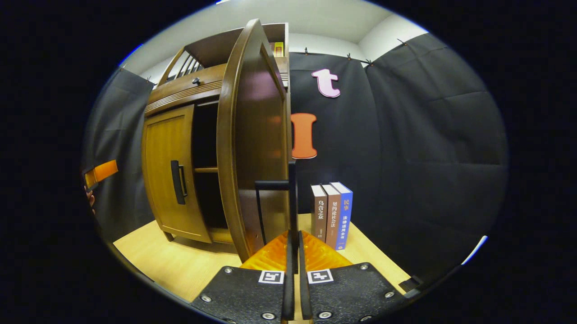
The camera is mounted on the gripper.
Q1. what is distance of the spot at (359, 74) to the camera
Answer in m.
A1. 0.823

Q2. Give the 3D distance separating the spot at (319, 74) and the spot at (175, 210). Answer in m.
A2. 1.207

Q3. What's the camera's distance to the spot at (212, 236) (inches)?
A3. 16.2

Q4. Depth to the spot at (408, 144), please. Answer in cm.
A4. 71.4

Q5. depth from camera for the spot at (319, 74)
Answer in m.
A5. 0.824

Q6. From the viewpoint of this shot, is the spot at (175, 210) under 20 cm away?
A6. No.

